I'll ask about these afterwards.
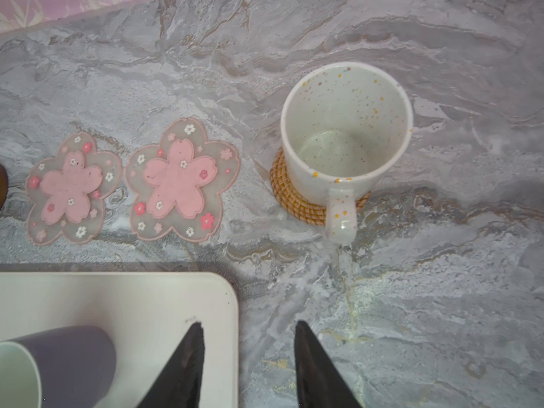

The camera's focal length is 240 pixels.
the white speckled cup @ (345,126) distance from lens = 26 cm.
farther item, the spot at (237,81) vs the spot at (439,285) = The spot at (237,81).
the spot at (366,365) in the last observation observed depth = 23 cm.
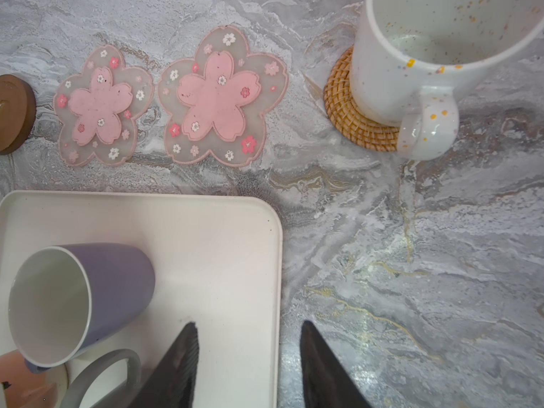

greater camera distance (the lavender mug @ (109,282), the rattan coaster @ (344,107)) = The rattan coaster.
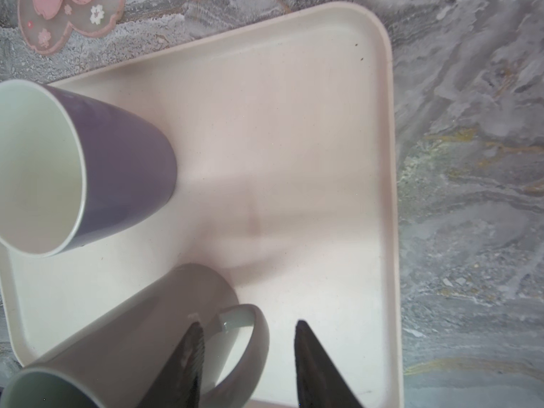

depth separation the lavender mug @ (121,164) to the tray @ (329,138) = 4 cm.
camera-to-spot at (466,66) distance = 15 cm.
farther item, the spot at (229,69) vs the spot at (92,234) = The spot at (229,69).
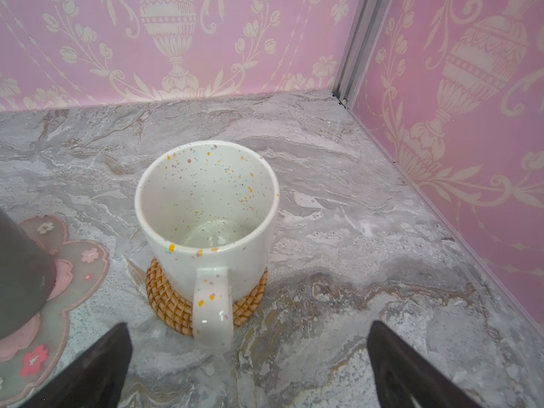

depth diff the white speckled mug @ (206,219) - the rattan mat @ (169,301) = 3 cm.
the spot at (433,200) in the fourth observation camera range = 37 cm.
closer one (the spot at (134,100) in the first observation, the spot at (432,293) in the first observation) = The spot at (432,293) in the first observation.
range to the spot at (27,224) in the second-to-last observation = 13 cm.
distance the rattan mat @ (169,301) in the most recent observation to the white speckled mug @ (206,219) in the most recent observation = 7 cm.
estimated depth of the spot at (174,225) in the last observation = 20 cm.
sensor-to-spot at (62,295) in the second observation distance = 22 cm.
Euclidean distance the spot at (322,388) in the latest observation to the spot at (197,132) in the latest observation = 32 cm.
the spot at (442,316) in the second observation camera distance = 22 cm.
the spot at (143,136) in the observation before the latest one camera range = 15 cm.
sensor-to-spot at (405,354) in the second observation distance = 22 cm.
